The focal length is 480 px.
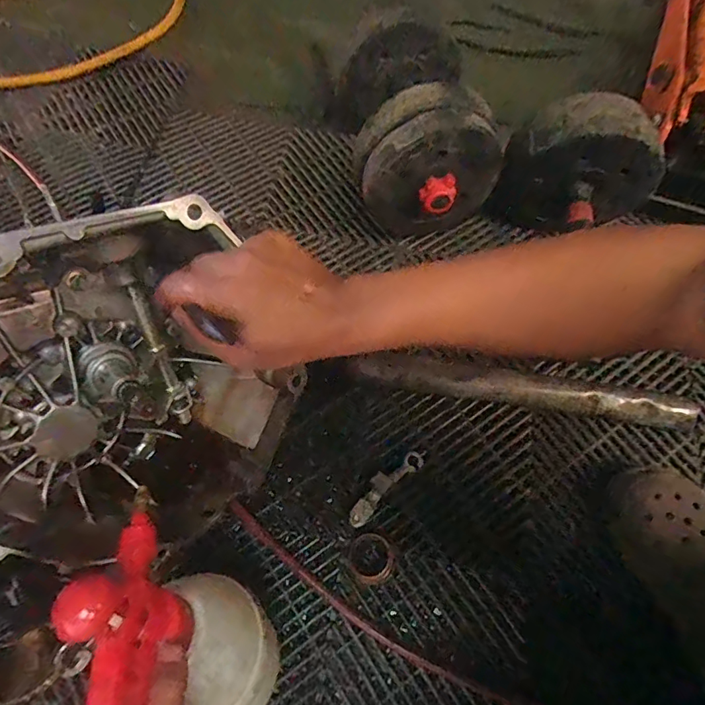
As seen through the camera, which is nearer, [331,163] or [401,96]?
[401,96]

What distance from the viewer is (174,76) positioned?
796mm

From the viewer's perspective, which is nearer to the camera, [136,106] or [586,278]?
[586,278]

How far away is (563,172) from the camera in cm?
58.7

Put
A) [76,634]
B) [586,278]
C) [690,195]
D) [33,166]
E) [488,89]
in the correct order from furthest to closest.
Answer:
[488,89]
[33,166]
[690,195]
[586,278]
[76,634]

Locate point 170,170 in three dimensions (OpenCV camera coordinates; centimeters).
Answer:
(-27.5, -27.5, 72.3)

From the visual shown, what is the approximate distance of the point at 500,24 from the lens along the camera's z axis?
841 mm

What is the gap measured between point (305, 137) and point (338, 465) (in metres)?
0.510

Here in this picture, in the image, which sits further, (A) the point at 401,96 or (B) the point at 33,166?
(B) the point at 33,166

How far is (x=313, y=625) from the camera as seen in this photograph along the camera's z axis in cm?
50.1

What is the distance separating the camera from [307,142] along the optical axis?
74.8cm

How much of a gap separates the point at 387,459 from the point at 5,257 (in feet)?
1.377

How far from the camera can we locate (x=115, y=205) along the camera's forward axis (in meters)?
0.697

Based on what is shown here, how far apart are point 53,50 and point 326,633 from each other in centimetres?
97.7

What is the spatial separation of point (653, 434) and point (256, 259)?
527mm

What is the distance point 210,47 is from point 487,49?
0.493 metres

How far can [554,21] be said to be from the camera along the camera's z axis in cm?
93.5

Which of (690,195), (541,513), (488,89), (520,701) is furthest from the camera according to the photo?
(488,89)

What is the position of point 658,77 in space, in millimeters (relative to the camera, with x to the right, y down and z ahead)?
(479, -431, 749)

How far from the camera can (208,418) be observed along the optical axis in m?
0.535

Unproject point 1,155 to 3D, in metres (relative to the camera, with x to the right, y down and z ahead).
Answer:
(-0.524, -0.295, 0.715)

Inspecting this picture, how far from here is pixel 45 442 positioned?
41.1 cm

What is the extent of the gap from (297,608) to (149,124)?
0.726 meters
